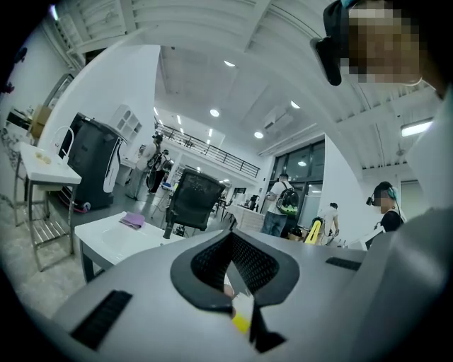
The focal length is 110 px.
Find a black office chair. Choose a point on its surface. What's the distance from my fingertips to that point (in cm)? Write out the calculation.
Where the fingertips would meet: pixel (234, 227), depth ~ 11.0 cm
Black office chair: pixel (195, 201), depth ~ 112.0 cm
Forward = object depth - fingertip depth = 112.0 - 11.0 = 101.0 cm
Right of the fingertips ~ -34.7 cm
Down from the fingertips ~ 19.3 cm
Distance = sqrt(forward**2 + right**2 + down**2) = sqrt(101.0**2 + (-34.7)**2 + 19.3**2) = 108.5 cm
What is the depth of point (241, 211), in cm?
213.7
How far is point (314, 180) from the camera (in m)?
3.46
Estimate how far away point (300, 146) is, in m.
4.45
